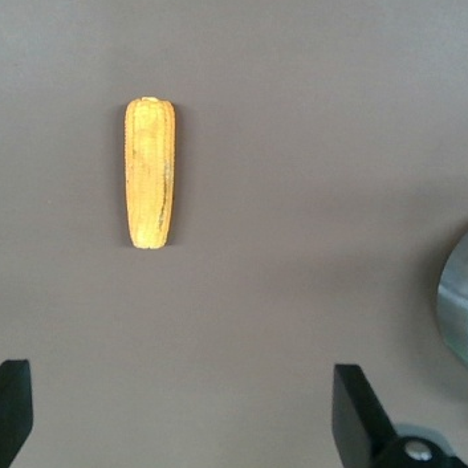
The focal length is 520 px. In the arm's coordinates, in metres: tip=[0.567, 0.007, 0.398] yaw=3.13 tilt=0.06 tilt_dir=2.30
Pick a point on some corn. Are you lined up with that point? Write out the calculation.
Corn: at (149, 174)
Going straight down, the gripper lands at: (193, 186)
Gap right in the picture ≈ -0.043 m
Gap up in the picture ≈ 0.020 m
Picture right, in the arm's axes = (cos(yaw), sin(yaw)) = (cos(3.13), sin(3.13)) = (-1.000, 0.012)
Picture up, in the arm's axes = (-sin(yaw), cos(yaw)) = (-0.012, -1.000)
Move = gap right * picture right + gap up * picture up = -0.043 * (-1.000, 0.012) + 0.020 * (-0.012, -1.000) = (0.043, -0.021) m
Goal = tip + move = (0.567, 0.007) + (0.043, -0.021) = (0.610, -0.014) m
Distance to move = sqrt(0.043^2 + (-0.021)^2) = 0.048 m
Lined up (within 0.02 m)? 0.048 >= 0.02, so no
